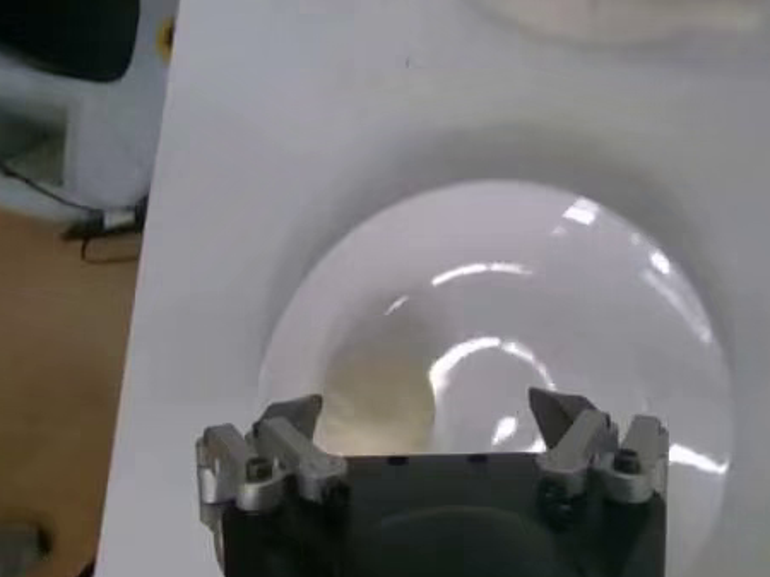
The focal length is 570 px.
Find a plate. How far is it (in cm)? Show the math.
Position in the image: (495, 291)
Endpoints: (313, 269), (731, 427)
Size in the image = sqrt((731 - 313)^2 + (427 - 269)^2) = 447 px
True size ≈ 30.2 cm
Distance from the camera = focal length * true size / size in the image = 570 * 30.2 / 447 = 38.5 cm
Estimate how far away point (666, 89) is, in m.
0.40
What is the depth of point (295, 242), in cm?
38.8
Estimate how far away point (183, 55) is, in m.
0.38
